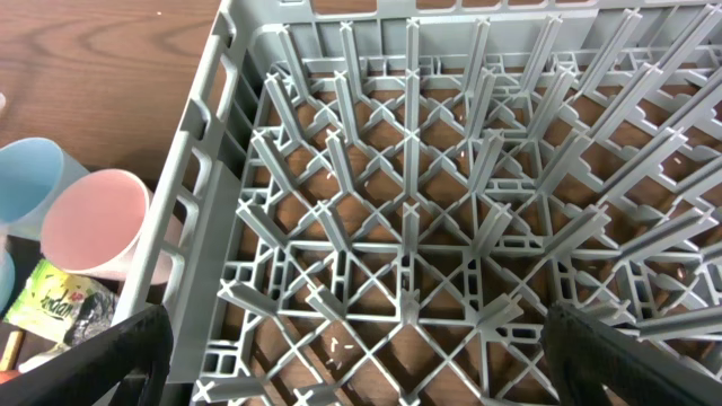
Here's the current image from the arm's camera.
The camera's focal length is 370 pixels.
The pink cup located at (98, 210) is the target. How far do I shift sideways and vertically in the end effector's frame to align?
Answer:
18.2 cm to the left, then 4.0 cm down
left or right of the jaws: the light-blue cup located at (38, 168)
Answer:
Left
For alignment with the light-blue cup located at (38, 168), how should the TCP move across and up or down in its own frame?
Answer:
26.3 cm to the left, then 2.8 cm down
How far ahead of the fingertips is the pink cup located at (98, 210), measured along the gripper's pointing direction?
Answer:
15.5 cm
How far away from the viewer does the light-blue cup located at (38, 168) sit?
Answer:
29.7 cm
